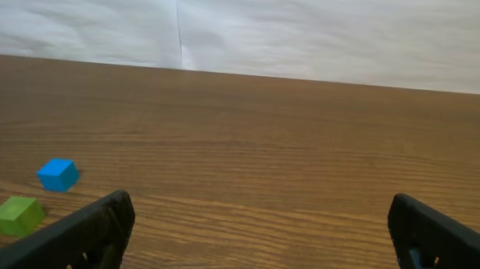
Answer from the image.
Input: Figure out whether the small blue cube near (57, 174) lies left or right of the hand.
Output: Left
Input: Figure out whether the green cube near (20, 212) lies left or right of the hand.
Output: Left
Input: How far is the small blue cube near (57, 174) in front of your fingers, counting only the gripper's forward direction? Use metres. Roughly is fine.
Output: 0.16 m
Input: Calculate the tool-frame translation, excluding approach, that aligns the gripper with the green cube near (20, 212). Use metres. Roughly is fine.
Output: Left 0.23 m / down 0.12 m
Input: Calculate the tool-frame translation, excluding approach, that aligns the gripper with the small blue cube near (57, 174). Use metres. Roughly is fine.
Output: Left 0.23 m / down 0.12 m
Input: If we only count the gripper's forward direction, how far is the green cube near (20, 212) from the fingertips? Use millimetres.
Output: 108 mm
